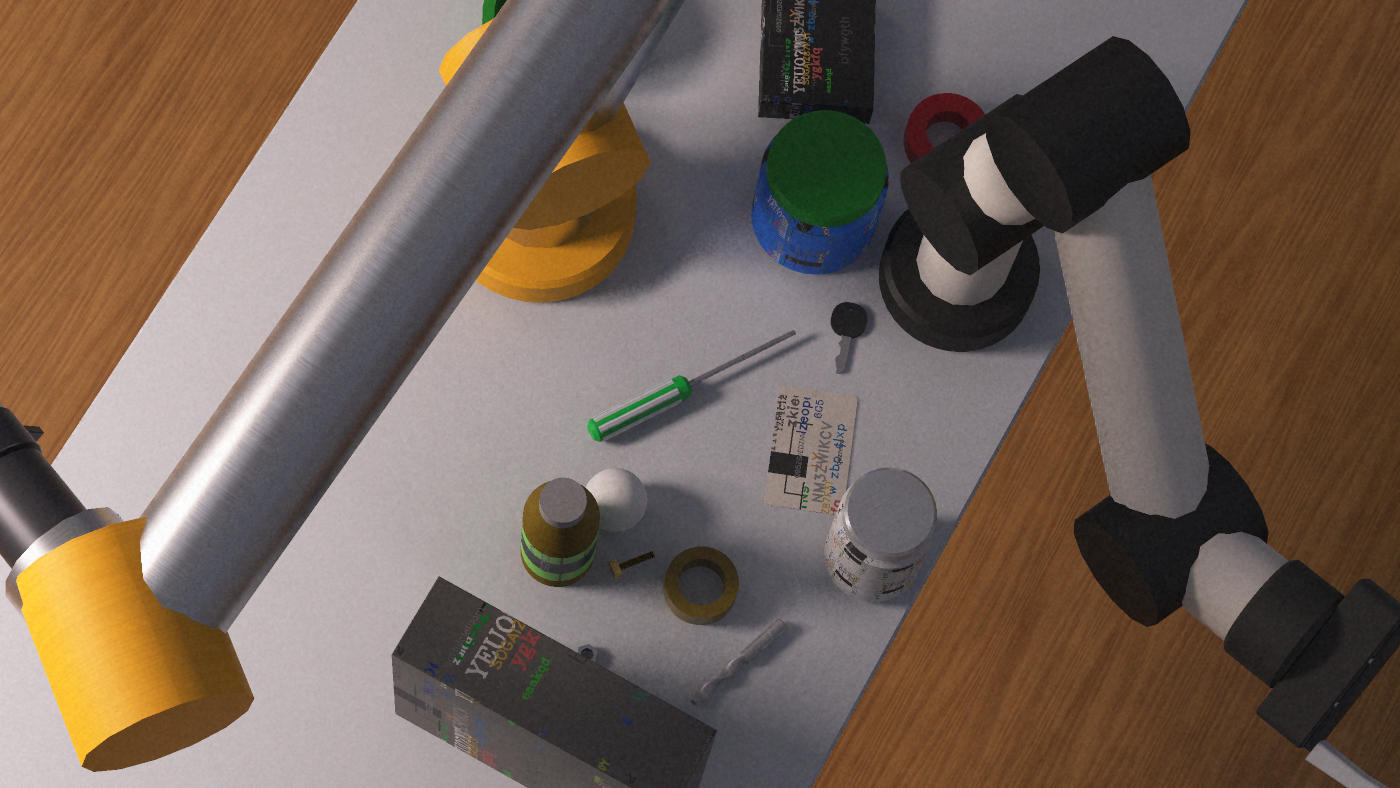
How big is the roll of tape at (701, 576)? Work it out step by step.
Actual size ≈ 5.3 cm
Opposite edges: (701, 546), (701, 624)
Size in the image = 624 - 546 = 78 px
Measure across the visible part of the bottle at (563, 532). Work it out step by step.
Actual size ≈ 4.8 cm
Opposite edges: (522, 529), (597, 535)
Size in the image = √((597 - 522)² + (535 - 529)²) = 75 px
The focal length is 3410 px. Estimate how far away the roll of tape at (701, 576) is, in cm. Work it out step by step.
Distance = focal length · actual size / size in the image = 3410 · 5.3 / 78 = 231.7 cm
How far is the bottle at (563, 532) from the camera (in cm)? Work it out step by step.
Distance = focal length · actual size / size in the image = 3410 · 4.8 / 75 = 218.2 cm
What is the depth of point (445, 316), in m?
1.923
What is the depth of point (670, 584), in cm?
226.4
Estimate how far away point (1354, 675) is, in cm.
207.2
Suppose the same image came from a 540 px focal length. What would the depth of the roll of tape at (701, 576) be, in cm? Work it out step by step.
Distance = focal length · actual size / size in the image = 540 · 5.3 / 78 = 36.7 cm
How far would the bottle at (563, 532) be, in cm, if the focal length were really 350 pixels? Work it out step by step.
Distance = focal length · actual size / size in the image = 350 · 4.8 / 75 = 22.4 cm
